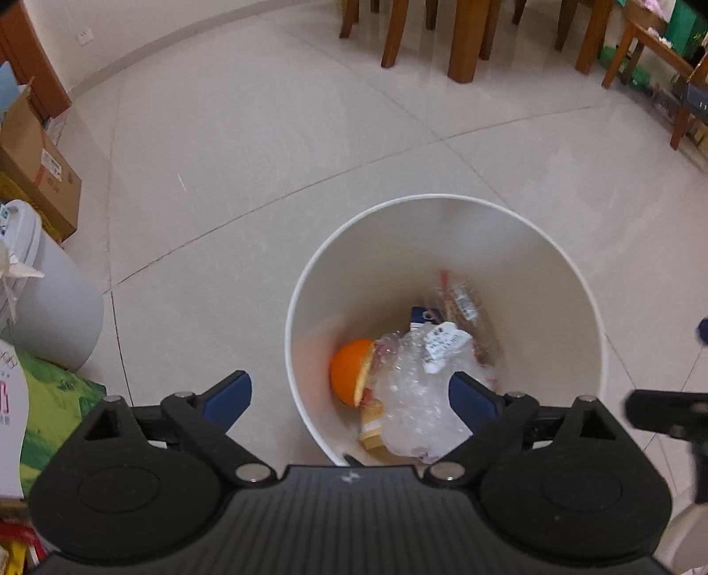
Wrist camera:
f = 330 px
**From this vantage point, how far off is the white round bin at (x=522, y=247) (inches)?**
10.5 in

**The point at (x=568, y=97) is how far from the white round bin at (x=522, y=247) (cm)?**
104.0 cm

